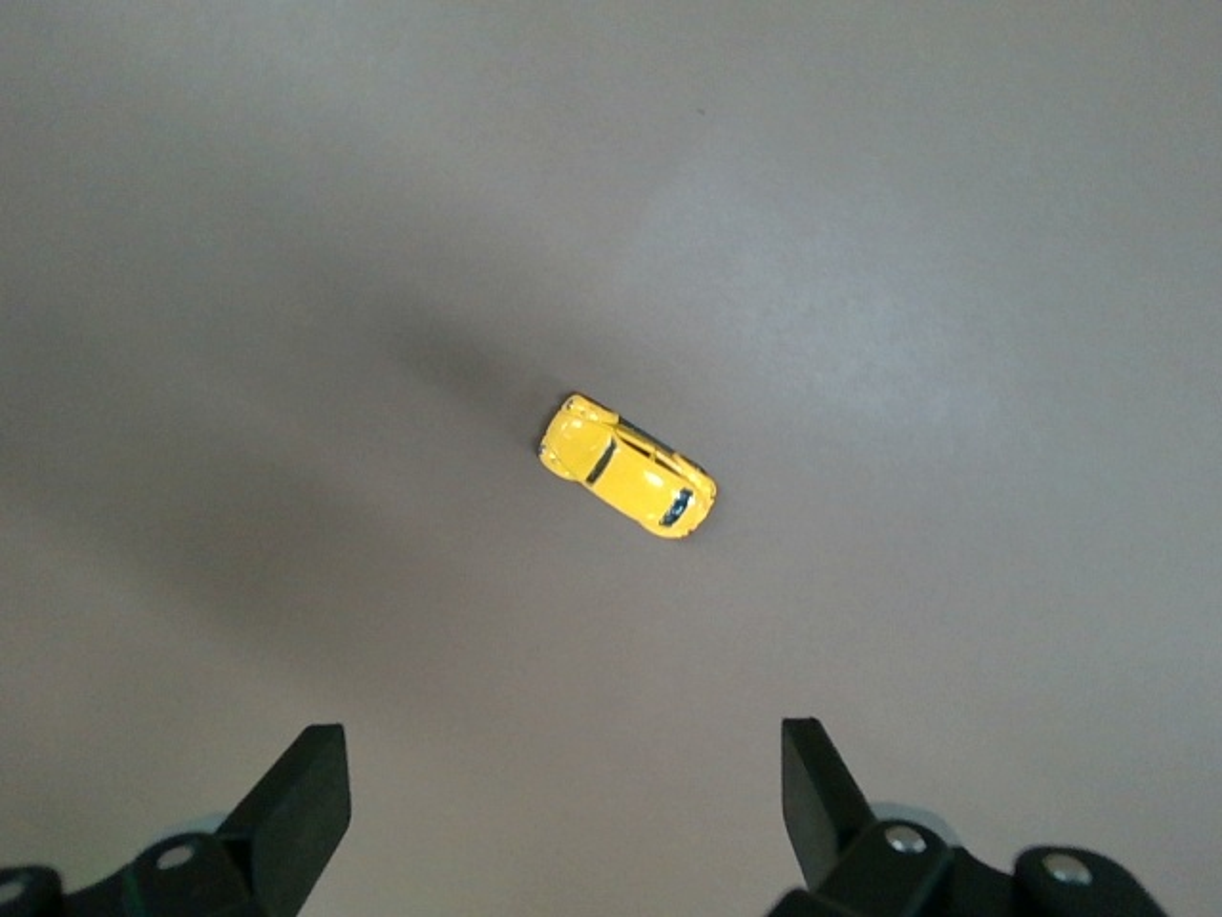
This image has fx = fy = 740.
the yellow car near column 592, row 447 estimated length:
10 cm.
